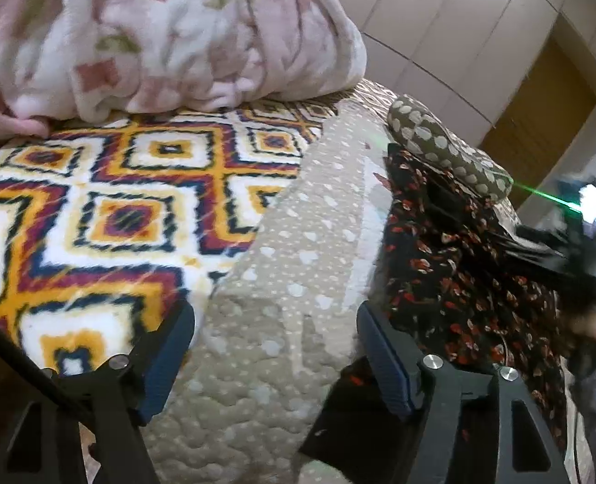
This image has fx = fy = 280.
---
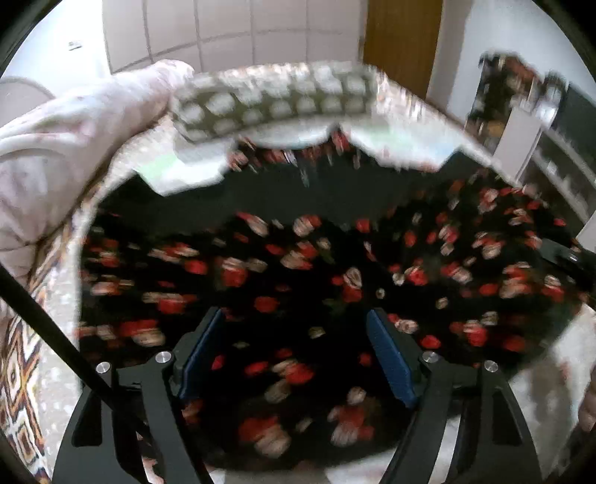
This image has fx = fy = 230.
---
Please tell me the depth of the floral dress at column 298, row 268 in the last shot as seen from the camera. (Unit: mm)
Roughly 164 mm.
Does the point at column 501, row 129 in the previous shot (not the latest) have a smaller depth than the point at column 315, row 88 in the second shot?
No.
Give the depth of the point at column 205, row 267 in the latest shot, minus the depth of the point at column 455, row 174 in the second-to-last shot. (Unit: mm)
-489 mm.
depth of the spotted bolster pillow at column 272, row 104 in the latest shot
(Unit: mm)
Roughly 343 mm.
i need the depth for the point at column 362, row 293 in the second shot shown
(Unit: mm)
Roughly 146 mm.
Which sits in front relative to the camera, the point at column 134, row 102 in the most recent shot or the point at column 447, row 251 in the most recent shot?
The point at column 447, row 251 in the most recent shot.
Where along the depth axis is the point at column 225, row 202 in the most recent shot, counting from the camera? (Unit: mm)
Roughly 226 mm.
